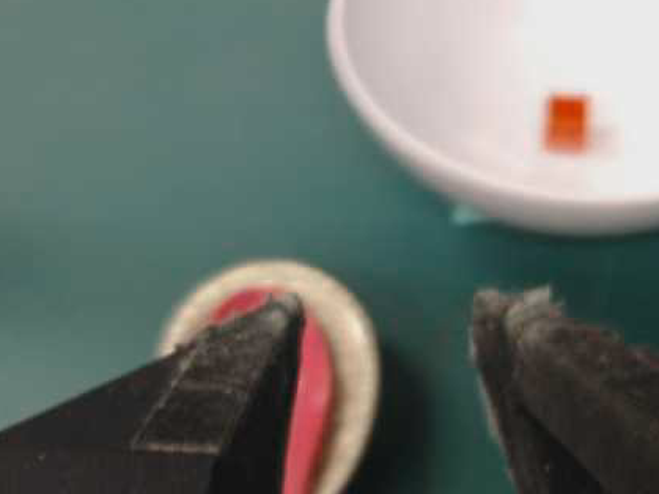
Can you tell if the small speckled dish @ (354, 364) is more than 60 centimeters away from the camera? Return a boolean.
false

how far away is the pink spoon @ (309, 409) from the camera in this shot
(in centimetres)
about 28.9 centimeters

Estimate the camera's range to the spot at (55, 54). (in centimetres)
about 42.0 centimeters

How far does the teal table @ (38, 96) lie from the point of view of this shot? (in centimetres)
about 40.5 centimeters

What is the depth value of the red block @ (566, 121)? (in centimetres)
about 34.4 centimeters

